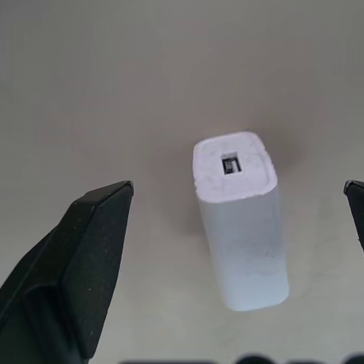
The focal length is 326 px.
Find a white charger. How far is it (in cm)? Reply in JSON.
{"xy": [240, 220], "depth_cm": 9.5}
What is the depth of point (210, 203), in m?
0.092
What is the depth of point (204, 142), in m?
0.112
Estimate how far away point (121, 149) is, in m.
0.116
